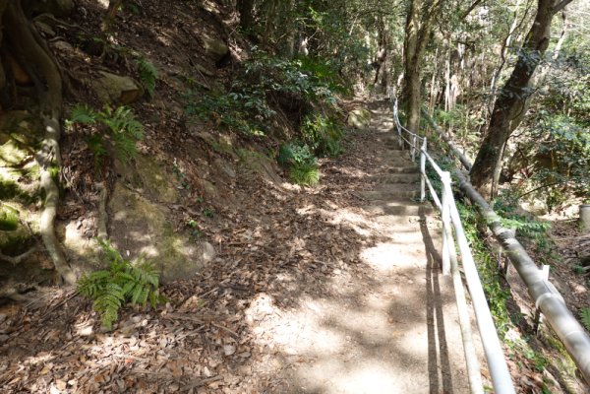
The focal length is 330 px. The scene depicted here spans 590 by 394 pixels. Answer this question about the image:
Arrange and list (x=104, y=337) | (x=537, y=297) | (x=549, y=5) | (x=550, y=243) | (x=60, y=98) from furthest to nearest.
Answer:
(x=550, y=243)
(x=549, y=5)
(x=60, y=98)
(x=537, y=297)
(x=104, y=337)

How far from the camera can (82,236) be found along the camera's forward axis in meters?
3.57

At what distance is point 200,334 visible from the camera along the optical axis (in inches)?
120

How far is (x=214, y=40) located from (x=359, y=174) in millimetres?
5135

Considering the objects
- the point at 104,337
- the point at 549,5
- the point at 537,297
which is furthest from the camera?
the point at 549,5

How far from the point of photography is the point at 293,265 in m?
4.25

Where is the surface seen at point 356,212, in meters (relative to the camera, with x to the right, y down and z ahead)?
(1.14, 0.28, 6.17)

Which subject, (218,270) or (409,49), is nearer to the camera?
(218,270)

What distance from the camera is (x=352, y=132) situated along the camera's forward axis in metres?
12.4

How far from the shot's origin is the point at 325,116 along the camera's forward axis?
10.2m

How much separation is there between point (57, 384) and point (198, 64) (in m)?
6.92

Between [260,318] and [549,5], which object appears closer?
[260,318]

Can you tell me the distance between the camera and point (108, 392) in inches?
96.3

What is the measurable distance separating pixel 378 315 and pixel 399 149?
8.08m

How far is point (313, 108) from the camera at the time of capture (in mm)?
9547

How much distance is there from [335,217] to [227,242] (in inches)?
83.2

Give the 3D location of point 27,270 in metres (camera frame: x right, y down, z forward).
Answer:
(-2.61, 0.71, 3.24)

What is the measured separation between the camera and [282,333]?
3256mm

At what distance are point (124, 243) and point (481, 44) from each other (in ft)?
59.4

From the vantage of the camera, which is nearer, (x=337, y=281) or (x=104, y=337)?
(x=104, y=337)

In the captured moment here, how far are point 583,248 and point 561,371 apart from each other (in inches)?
259

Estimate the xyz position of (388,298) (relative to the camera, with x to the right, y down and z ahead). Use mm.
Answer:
(1086, 1178, 3844)

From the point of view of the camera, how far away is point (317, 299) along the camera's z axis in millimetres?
3770
